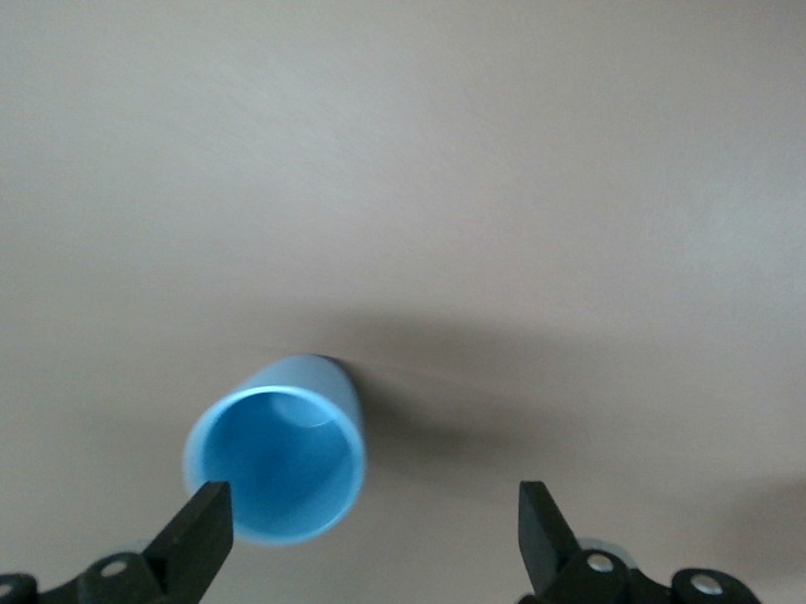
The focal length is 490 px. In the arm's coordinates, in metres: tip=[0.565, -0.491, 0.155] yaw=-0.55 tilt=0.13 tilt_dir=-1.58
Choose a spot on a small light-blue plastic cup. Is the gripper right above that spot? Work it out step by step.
Small light-blue plastic cup: at (283, 439)
Going straight down, the gripper lands at: (374, 353)
Error right in the picture ≈ -0.058 m
Error up in the picture ≈ -0.044 m
Picture right, in the arm's axes = (cos(yaw), sin(yaw)) = (cos(-0.55), sin(-0.55)) = (0.853, -0.523)
Picture up, in the arm's axes = (-sin(yaw), cos(yaw)) = (0.523, 0.853)
Move = error right × picture right + error up × picture up = -0.058 × (0.853, -0.523) + (-0.044) × (0.523, 0.853) = (-0.072, -0.007) m
New position = tip + move = (0.565, -0.491) + (-0.072, -0.007) = (0.493, -0.498) m
Length of the move = √((-0.072)² + (-0.007)²) = 0.072 m
Lined up (within 0.02 m)? 0.072 ≥ 0.02, so no
